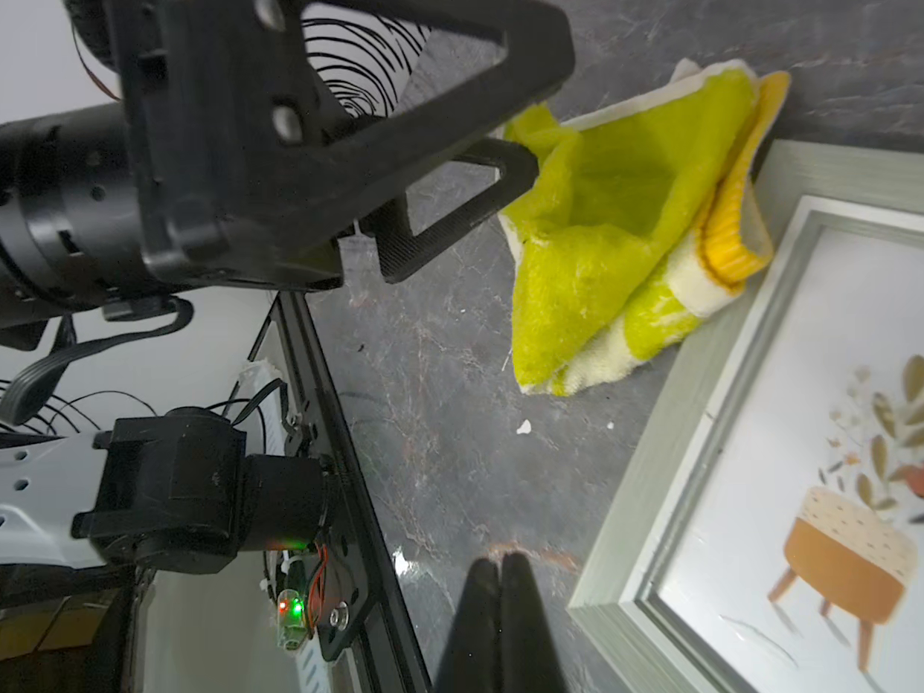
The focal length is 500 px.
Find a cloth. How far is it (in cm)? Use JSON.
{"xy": [640, 242], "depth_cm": 18.0}
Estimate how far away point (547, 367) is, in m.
0.221
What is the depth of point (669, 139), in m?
0.217
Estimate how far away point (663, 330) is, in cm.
19.2
